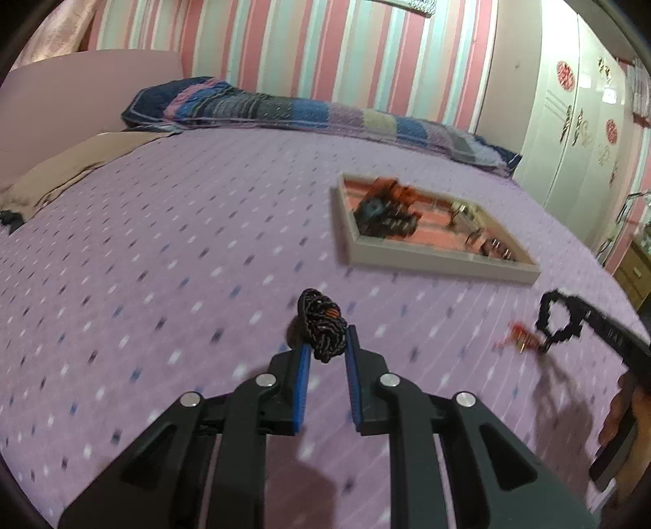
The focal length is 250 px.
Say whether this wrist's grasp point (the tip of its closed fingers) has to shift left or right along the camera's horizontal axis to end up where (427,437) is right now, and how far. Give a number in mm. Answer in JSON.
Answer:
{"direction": "right", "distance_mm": 24}

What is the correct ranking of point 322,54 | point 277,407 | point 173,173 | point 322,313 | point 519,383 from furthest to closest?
1. point 322,54
2. point 173,173
3. point 519,383
4. point 322,313
5. point 277,407

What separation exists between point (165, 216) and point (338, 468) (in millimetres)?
362

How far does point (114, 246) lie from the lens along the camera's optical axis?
23.3cm

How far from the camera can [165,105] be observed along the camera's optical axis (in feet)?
2.974

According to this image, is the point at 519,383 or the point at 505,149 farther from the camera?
the point at 505,149

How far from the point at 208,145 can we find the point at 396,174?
56.5cm

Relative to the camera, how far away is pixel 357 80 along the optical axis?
4.406 feet

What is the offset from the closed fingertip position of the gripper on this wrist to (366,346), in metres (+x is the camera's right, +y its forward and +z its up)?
(0.033, 0.065, -0.030)

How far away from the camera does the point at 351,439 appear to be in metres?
0.134

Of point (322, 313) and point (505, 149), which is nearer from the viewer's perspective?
point (322, 313)

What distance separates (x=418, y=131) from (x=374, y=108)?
0.625 meters

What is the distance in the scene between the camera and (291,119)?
0.965 meters

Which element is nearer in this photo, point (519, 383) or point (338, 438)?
point (338, 438)

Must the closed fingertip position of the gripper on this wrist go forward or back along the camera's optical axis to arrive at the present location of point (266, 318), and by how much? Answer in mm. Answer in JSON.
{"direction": "forward", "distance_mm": 71}

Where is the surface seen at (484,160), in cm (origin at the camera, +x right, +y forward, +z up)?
(87.9, 109.7, 59.1)

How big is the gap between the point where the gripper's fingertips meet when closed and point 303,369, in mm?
52

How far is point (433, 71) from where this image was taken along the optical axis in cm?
124.3

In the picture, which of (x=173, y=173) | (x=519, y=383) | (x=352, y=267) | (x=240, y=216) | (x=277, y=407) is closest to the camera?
(x=277, y=407)

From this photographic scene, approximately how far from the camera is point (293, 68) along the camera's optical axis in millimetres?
1288

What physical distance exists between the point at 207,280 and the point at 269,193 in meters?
0.227

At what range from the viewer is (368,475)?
114 mm

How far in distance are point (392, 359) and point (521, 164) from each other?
1566mm

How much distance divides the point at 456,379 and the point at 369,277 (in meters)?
0.139

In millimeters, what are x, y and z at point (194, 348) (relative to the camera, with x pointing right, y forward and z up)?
(-100, 164, -62)

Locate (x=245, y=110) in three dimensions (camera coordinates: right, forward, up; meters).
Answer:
(-0.371, 0.944, 0.715)

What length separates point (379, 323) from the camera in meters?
0.217
